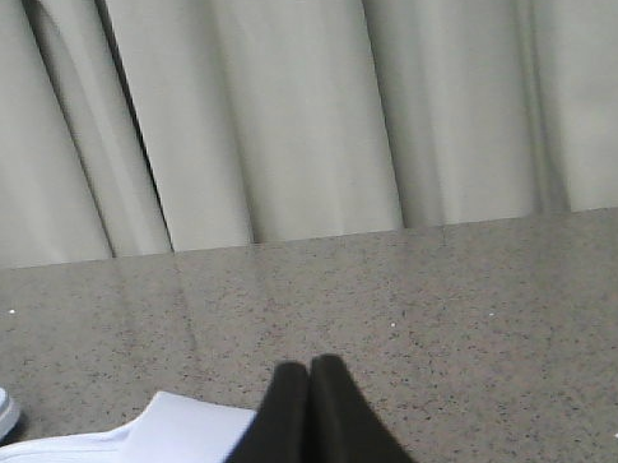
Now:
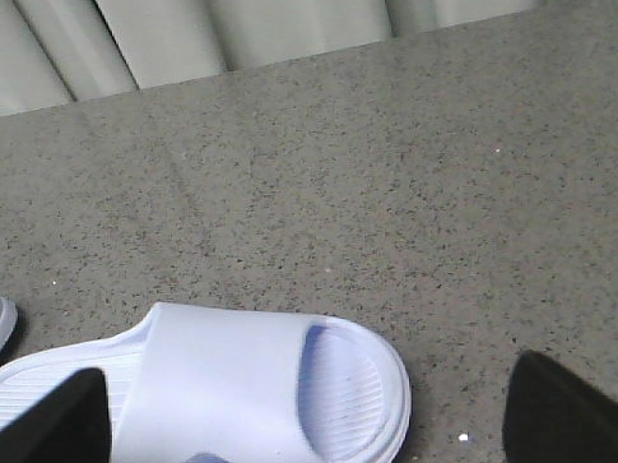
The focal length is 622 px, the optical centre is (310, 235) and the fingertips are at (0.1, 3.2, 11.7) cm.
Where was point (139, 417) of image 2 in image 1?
out of view
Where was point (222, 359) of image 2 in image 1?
[210, 439]
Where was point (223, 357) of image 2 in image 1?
[211, 438]
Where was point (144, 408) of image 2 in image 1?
out of view
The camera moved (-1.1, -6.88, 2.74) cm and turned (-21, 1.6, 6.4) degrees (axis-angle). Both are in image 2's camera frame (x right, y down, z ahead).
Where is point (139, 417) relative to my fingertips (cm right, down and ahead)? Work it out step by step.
In image 1: out of view, so can't triangulate
Depth ~ 27.2 cm
Right of the camera = (x - centre x) * depth / focal length = (139 - 310) * 27.2 / 622 = -7.5 cm
Down from the camera = (y - centre y) * depth / focal length = (417 - 235) * 27.2 / 622 = 8.0 cm
Offset = (right, down, depth) - fingertips = (-7.5, 8.0, 27.2) - (0.1, 3.2, 11.7) = (-7.6, 4.8, 15.5) cm
If I closed now, would that point be between the fingertips? no
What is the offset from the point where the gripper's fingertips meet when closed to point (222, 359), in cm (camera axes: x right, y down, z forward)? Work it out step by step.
In image 1: (210, 439)
Lens distortion: small
With the camera's turn undone = (210, 439) rotated by (21, -1.6, -6.4) degrees = (207, 215)
Disparity in y = 215 - 359 = -144 px
Pixels from centre = 215 - 235 = -20 px
Depth = (focal length * move down - pixels from centre * move ahead) / disparity = (622 * (-6.88) - (-20) * 2.74) / (-144) = (-4279.36 - (-54.8)) / (-144) = -4224.56 / (-144) = 29.3 cm
Right of the camera = (x - centre x) * depth / focal length = (222 - 310) * 29.3 / 622 = -4.1 cm
Down from the camera = (y - centre y) * depth / focal length = (359 - 235) * 29.3 / 622 = 5.8 cm
Offset = (right, down, depth) - fingertips = (-4.1, 5.8, 29.3) - (0.1, 3.2, 11.7) = (-4.2, 2.6, 17.6) cm
If I closed now, would that point be between the fingertips? no
